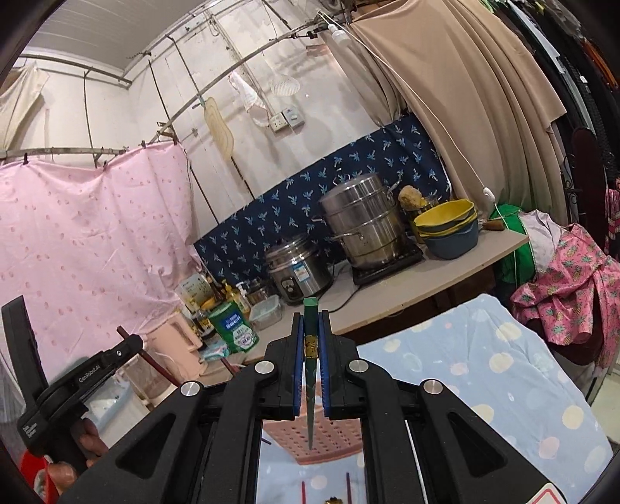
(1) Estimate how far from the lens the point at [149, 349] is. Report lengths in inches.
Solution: 26.8 in.
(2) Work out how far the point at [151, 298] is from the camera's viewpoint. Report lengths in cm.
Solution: 92.3 cm.
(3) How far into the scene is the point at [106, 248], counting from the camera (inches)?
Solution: 29.9 in.
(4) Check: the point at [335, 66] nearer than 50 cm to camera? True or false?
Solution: False.
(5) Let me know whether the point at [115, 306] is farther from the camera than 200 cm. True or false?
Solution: False.
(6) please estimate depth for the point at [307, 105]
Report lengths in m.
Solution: 1.147 m.
